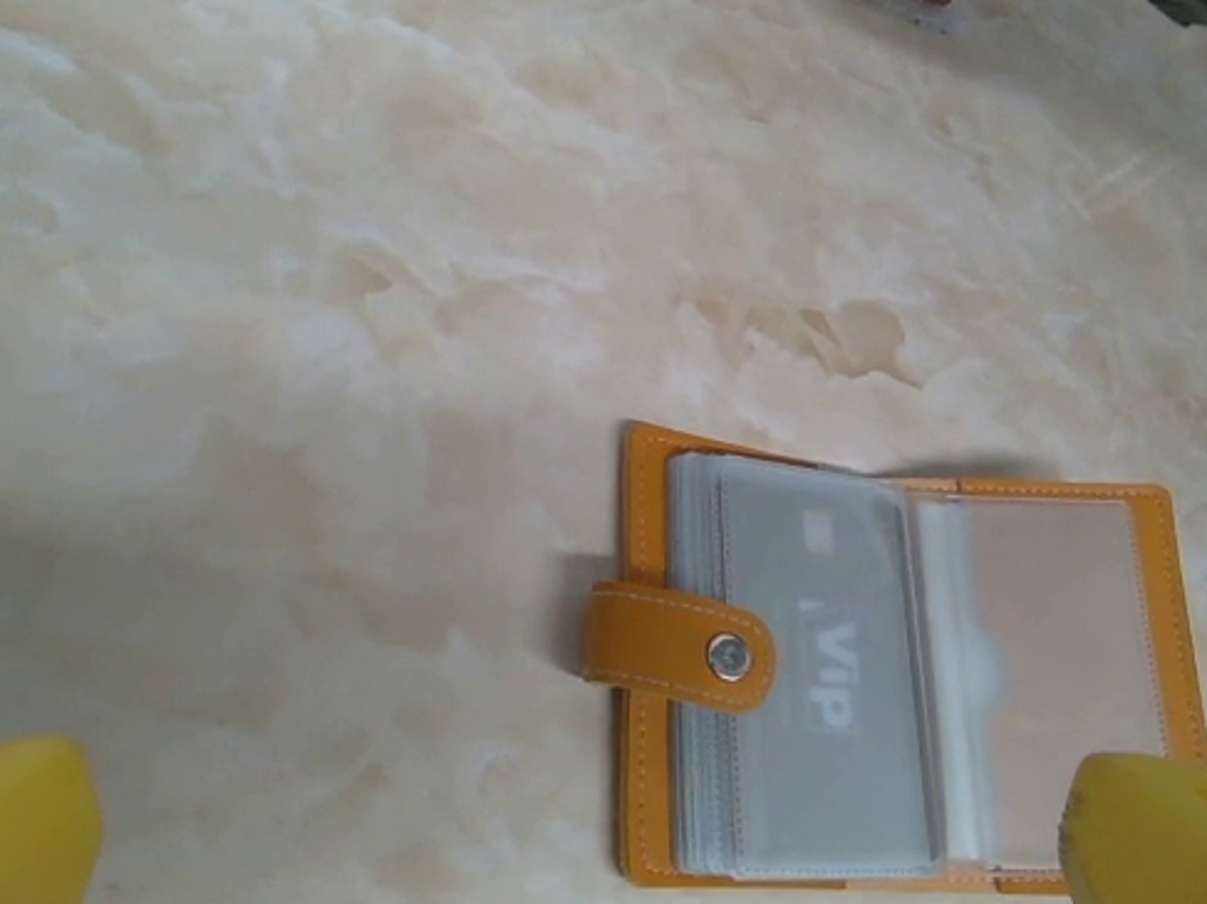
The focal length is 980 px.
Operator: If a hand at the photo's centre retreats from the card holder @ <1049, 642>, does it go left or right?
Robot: left
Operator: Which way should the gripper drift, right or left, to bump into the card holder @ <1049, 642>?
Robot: right
